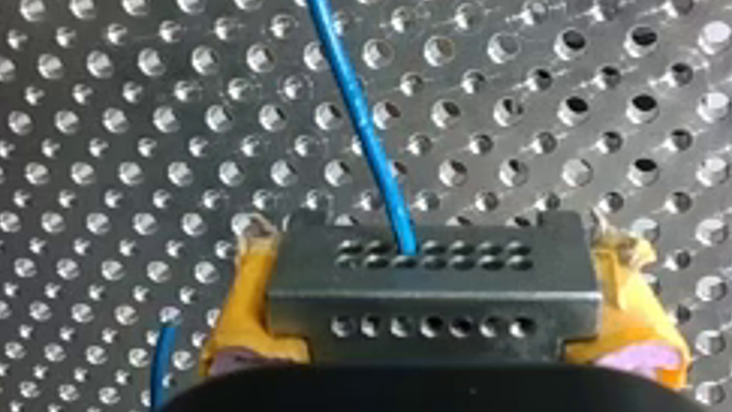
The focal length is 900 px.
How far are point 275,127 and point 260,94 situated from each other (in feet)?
0.039

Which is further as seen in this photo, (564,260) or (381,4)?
(381,4)

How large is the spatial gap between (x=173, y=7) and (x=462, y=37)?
3.78 inches

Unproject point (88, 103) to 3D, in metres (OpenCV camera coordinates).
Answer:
(-0.096, -0.035, 0.326)

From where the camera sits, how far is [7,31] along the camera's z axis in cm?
32.5

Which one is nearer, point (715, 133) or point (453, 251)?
point (453, 251)

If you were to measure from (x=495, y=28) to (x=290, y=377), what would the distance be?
19.4 centimetres

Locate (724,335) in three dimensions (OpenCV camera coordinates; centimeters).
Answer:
(11.5, 4.2, 28.3)

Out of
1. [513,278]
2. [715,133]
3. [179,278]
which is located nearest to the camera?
[513,278]

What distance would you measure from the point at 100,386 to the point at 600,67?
242 millimetres

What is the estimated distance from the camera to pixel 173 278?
0.344 metres

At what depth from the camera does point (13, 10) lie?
1.051 feet

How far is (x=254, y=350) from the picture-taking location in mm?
116

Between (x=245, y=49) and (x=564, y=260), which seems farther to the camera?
(x=245, y=49)

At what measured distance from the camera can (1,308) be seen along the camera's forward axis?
38.4 centimetres

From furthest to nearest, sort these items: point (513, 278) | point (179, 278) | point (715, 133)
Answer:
point (179, 278), point (715, 133), point (513, 278)

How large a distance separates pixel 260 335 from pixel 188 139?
0.684 ft

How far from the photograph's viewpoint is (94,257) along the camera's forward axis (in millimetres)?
353

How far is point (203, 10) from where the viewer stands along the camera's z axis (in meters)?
0.296

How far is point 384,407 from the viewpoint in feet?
0.277

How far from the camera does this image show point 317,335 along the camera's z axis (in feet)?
0.389

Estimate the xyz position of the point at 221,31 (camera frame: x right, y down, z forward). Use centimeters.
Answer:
(-4.6, -5.6, 29.8)

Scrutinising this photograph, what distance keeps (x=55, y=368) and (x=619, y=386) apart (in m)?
0.338
